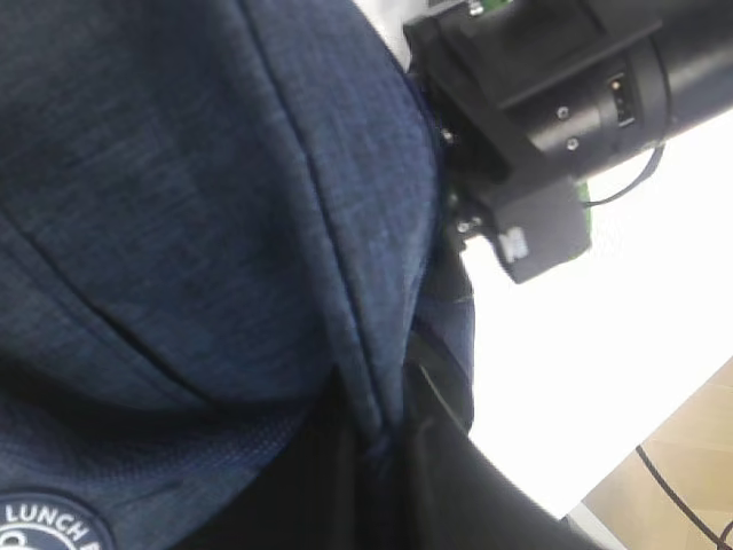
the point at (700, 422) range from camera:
1293mm
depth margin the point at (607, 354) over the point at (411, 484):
271mm
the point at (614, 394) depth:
349mm
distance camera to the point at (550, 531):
64mm
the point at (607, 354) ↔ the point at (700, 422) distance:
1169mm
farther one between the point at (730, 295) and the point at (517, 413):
the point at (730, 295)
